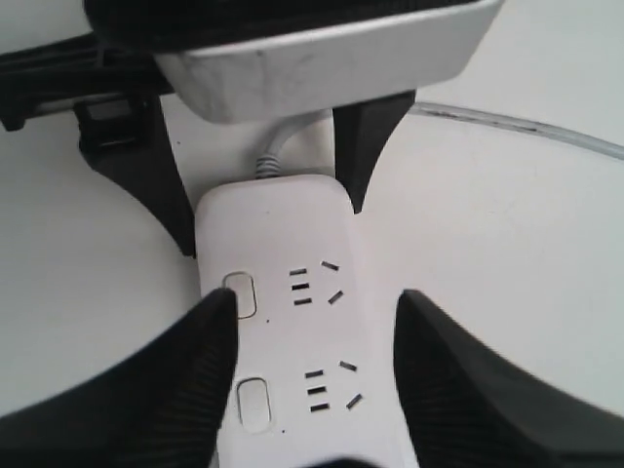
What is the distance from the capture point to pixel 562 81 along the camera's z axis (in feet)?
0.932

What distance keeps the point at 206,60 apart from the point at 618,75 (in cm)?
29.4

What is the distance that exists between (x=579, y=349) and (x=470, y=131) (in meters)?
0.125

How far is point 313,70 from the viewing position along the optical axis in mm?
96

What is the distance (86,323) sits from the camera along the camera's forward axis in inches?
8.36

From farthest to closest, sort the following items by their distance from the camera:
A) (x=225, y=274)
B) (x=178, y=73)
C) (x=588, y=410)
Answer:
(x=225, y=274) → (x=178, y=73) → (x=588, y=410)

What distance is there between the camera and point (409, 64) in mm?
104

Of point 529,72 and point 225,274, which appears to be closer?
point 225,274

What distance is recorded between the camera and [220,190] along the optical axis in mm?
209

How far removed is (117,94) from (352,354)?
13.1 centimetres

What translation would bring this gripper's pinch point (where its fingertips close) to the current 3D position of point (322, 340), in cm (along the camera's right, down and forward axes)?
(0.3, 1.8, 7.5)

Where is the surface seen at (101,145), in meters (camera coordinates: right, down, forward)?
(-0.070, -0.023, 0.162)

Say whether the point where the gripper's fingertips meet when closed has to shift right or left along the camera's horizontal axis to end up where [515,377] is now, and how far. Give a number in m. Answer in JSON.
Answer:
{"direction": "right", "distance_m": 0.031}

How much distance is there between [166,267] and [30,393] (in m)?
0.074

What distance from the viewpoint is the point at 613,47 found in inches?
11.66

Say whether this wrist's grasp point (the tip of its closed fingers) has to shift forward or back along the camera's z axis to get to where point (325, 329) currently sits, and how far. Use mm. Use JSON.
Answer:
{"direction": "forward", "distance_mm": 76}

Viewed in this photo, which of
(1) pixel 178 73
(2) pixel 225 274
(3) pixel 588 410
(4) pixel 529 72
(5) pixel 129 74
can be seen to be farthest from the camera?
(4) pixel 529 72

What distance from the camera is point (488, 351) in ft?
0.289

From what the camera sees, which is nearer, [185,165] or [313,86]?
[313,86]

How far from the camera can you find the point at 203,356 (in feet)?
0.293

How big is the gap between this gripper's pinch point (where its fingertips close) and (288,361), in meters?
0.075

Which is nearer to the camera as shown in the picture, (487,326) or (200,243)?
(200,243)

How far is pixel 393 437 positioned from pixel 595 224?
164 mm

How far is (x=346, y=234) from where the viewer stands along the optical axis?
0.687 ft

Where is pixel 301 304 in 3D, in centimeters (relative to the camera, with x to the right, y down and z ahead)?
(-0.4, 3.7, 19.8)

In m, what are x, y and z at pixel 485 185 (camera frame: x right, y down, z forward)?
(0.093, -0.015, 0.258)

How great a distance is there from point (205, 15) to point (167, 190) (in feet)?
0.363
